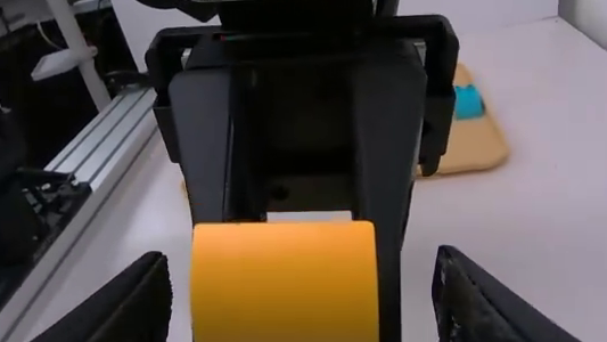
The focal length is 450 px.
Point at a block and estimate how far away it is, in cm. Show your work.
Location: (286, 293)
Edge pixels: (190, 299), (377, 299)
Span in pixels = 377 - 190 = 187 px
Real span ≈ 3.1 cm
Distance = focal length · real span / span in pixels = 450 · 3.1 / 187 = 7.5 cm
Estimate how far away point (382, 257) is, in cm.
9.9
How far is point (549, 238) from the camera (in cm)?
37.3
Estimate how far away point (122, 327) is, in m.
0.07
